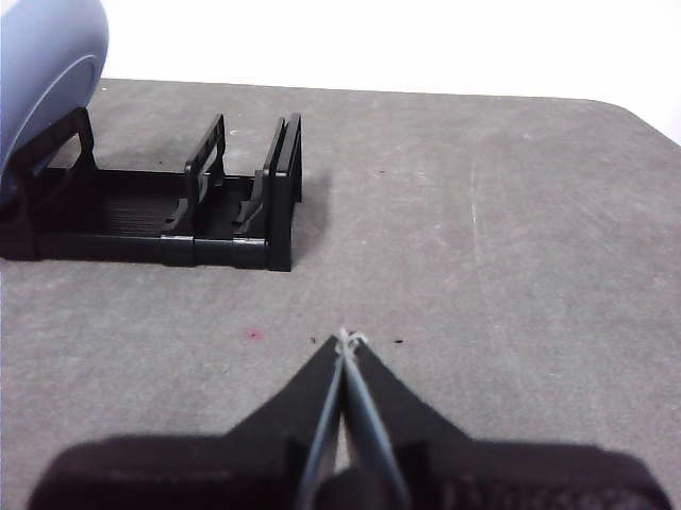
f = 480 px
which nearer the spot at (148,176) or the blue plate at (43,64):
The blue plate at (43,64).
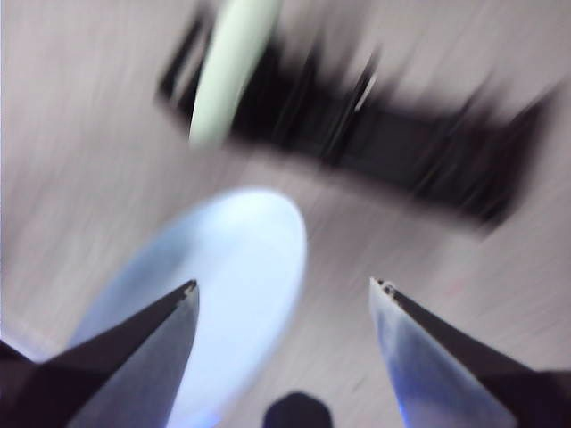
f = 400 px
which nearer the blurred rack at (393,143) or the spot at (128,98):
The blurred rack at (393,143).
